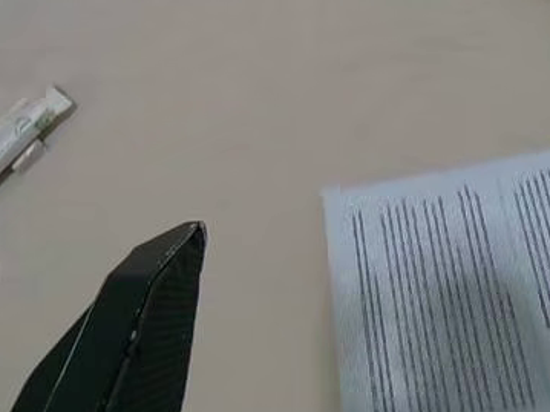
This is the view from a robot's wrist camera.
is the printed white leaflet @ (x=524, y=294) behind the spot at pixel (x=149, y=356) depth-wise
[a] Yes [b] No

a

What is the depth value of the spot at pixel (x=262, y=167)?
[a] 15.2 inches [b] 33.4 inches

a

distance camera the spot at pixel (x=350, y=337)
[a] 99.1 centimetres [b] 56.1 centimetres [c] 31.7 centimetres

c

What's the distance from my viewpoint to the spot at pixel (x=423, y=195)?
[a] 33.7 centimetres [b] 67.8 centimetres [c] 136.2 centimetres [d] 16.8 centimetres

a

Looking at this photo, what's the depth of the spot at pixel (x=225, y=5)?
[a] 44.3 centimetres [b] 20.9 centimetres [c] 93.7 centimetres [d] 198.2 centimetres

a

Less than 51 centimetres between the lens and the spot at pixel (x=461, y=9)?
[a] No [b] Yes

b

